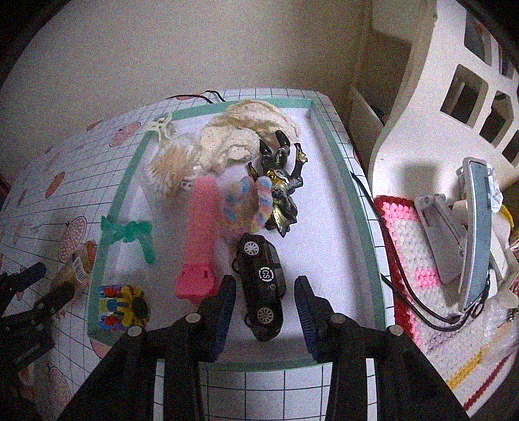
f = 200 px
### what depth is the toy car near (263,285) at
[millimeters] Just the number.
117

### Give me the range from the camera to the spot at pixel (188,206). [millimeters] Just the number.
185

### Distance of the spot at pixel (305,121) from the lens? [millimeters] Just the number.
247

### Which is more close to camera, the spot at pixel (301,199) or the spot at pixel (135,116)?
spot at pixel (301,199)

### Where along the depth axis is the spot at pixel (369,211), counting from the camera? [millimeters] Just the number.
185

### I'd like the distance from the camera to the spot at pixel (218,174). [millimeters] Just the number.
201

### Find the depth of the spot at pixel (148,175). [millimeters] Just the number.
175

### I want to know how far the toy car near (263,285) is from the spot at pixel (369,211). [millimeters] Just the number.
139

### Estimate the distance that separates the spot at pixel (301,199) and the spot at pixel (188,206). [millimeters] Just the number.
110

